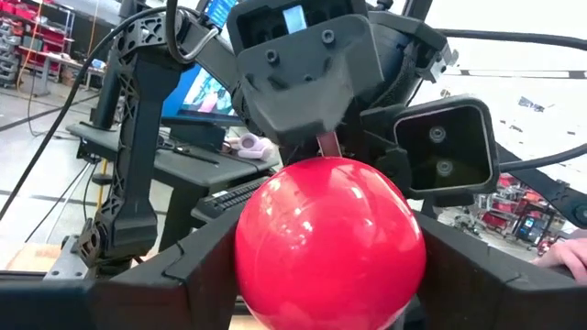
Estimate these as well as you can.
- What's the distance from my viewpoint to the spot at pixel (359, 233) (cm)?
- ~7.6 centimeters
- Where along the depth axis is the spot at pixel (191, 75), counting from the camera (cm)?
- ~77.9 centimeters
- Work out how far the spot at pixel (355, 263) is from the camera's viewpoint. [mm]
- ~74 millimeters
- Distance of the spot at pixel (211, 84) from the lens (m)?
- ~0.875 meters
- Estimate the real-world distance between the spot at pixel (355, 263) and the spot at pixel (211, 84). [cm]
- ~88.5 centimeters
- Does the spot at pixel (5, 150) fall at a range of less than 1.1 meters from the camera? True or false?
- False
